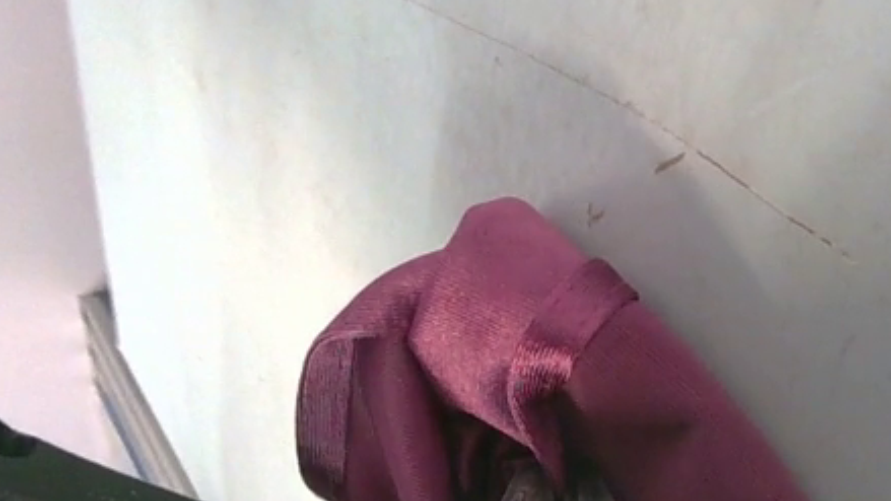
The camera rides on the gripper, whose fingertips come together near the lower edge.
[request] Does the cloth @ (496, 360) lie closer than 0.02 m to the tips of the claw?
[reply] no
